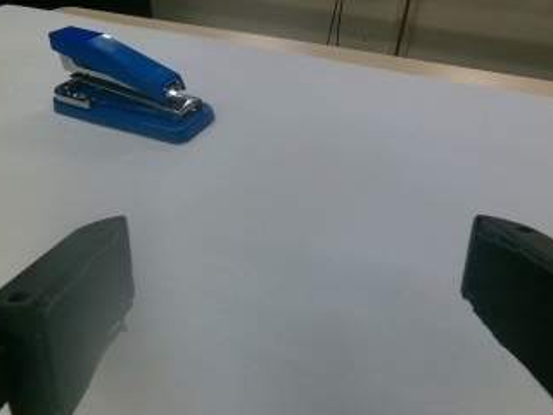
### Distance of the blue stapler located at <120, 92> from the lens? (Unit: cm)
28.2 cm.

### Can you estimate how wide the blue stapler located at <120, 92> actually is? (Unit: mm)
58 mm.

